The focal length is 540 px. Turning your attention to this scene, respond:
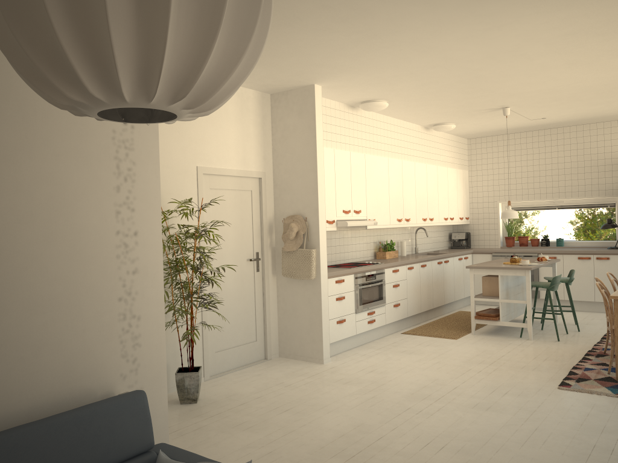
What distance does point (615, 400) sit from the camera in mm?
4186

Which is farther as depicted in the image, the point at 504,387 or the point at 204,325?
the point at 204,325

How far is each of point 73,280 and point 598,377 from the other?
14.7ft

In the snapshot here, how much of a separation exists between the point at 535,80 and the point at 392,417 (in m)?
3.85

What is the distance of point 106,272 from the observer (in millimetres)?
2351

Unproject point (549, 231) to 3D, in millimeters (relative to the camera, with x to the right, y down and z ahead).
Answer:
(4041, 71, 8993)

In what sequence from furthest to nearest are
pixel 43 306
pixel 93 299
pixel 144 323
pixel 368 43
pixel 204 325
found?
pixel 204 325, pixel 368 43, pixel 144 323, pixel 93 299, pixel 43 306

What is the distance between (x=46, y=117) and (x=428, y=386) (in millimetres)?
3767

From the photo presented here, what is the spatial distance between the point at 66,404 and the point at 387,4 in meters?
3.01

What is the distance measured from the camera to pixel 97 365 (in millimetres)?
2307

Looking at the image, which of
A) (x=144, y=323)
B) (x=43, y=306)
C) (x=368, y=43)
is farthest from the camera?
(x=368, y=43)

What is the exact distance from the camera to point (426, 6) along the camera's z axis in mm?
3627

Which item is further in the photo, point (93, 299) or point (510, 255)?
point (510, 255)

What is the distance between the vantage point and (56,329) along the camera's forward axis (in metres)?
2.17

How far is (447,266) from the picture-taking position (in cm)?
823

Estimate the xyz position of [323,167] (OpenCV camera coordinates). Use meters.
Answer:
(0.15, -0.63, 5.61)

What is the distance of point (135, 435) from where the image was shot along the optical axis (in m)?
2.16

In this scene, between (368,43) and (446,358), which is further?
(446,358)

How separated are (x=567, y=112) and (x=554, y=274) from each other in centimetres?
226

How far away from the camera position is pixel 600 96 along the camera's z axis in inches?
256

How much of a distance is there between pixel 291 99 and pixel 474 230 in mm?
5198

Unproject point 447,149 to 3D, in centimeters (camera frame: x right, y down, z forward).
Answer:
(231, -130, 892)

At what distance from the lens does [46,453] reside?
1886 mm
